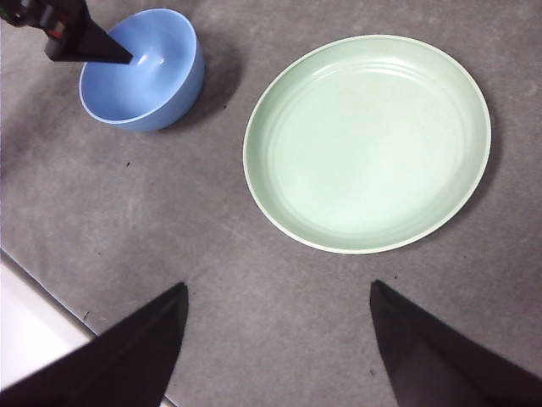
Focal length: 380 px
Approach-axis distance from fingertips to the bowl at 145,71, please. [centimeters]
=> 35.9 centimeters
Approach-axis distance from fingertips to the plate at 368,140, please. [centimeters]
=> 23.2 centimeters
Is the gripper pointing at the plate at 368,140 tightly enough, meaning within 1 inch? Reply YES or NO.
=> NO
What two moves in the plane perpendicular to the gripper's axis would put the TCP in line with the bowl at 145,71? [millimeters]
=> 151 millimeters left, 53 millimeters up
